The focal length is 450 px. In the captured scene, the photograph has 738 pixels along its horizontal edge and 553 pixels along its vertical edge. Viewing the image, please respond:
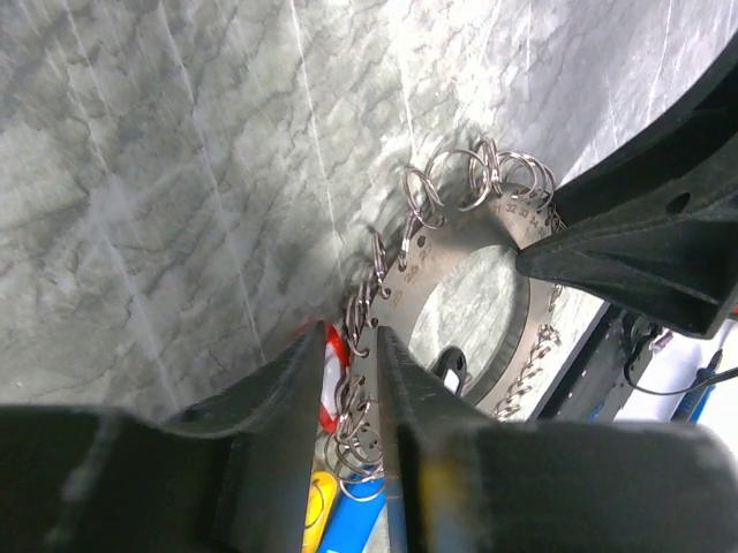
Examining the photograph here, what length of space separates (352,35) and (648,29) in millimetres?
221

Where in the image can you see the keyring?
(461, 236)

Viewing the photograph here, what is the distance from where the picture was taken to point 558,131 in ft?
0.737

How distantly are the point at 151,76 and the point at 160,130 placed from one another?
12 millimetres

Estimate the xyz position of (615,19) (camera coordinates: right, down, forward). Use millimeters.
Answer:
(128, -135, 231)

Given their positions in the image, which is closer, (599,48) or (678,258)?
(678,258)

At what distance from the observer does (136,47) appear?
0.100 m

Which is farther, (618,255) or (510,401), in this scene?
(510,401)

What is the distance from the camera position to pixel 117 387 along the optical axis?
0.384ft

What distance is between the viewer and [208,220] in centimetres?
12.1

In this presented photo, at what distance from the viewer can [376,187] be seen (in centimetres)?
15.7

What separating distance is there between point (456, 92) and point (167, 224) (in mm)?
115

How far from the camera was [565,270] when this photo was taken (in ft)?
0.638

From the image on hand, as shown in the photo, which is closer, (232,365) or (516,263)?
(232,365)

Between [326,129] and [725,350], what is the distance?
0.850 m

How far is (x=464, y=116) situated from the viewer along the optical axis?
0.578 ft

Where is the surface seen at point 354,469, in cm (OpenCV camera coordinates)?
(-0.5, 7.9, 18.7)

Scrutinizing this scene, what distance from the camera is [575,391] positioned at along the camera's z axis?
0.337 metres
